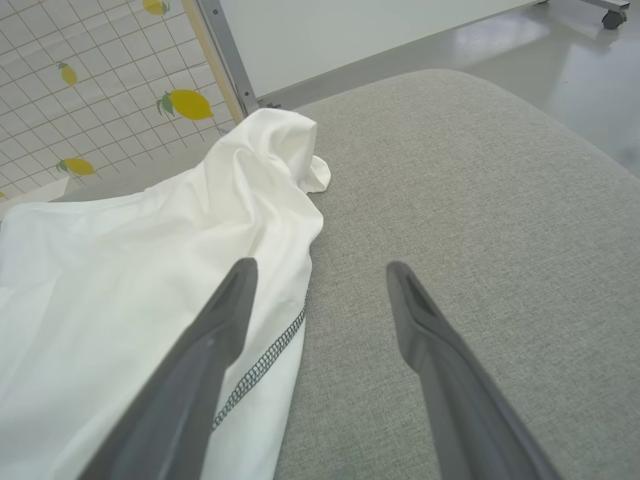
<question>Tell me how far into the scene the point at (411, 208) sits, measured from the camera. Round it.</question>
<answer>About 0.25 m from the camera.</answer>
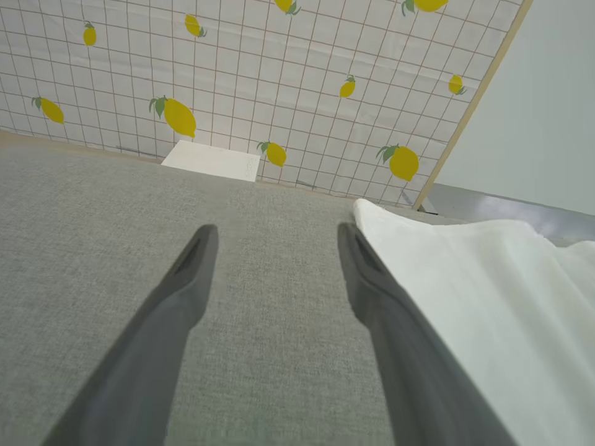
<question>Tell me how far into the scene the garment at (520, 310) sits, measured from the camera. Round it.</question>
<answer>About 0.24 m from the camera.</answer>
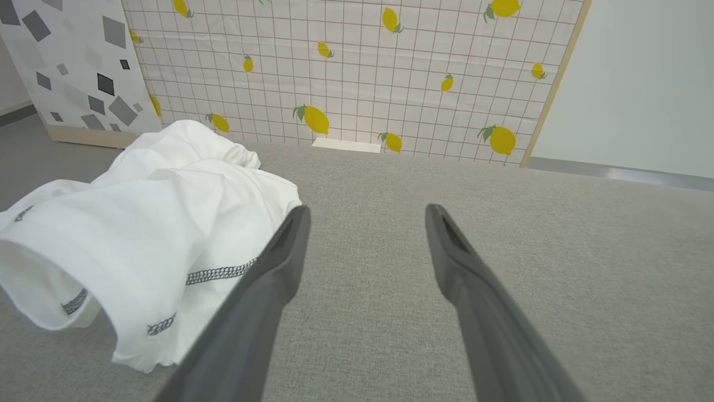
<question>Tell me how far into the scene the point at (465, 220) sits, measured from the camera. Round it.</question>
<answer>About 0.31 m from the camera.</answer>
